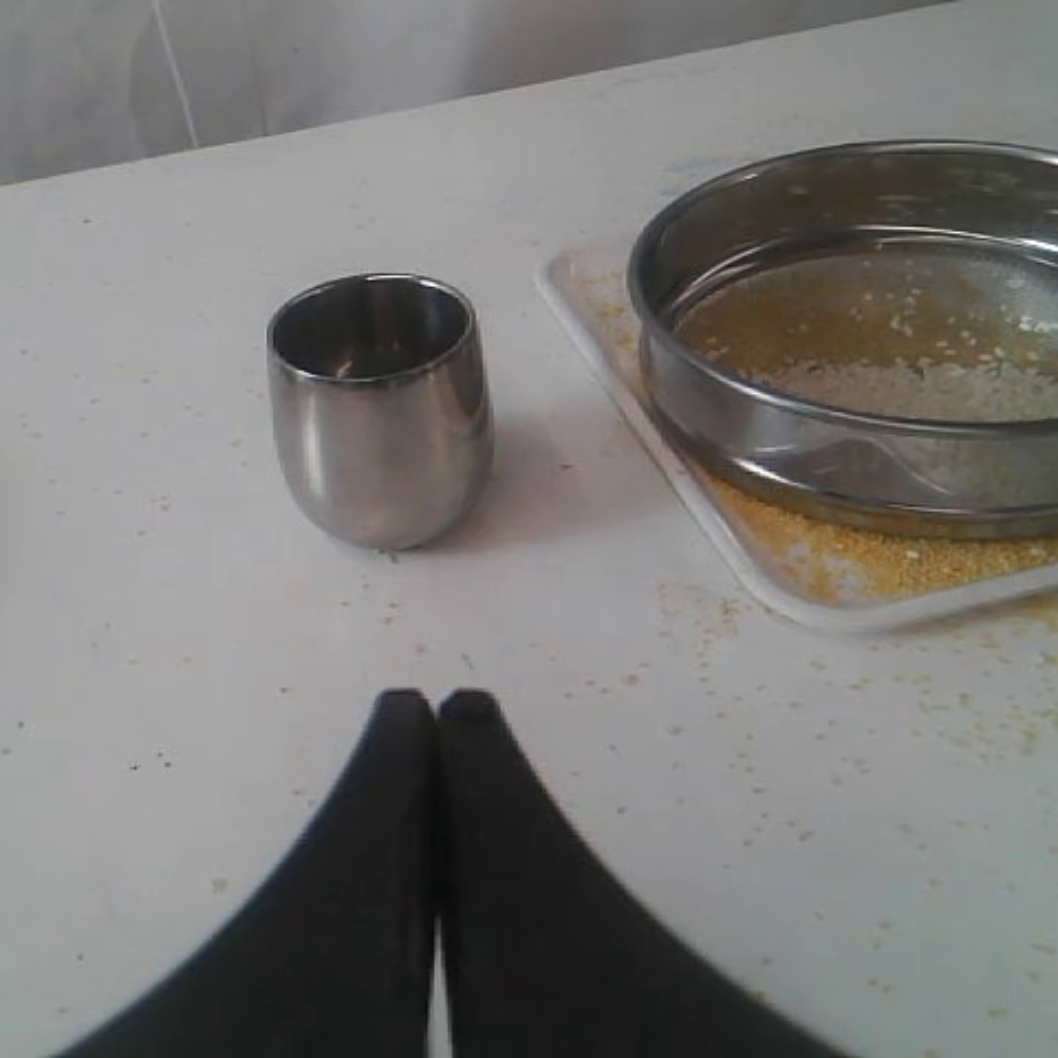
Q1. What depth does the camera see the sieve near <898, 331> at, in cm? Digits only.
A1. 44.1

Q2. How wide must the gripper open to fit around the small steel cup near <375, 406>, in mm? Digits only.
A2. 69

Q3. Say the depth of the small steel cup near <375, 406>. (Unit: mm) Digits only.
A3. 321

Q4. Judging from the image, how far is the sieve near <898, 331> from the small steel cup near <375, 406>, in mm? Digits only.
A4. 241

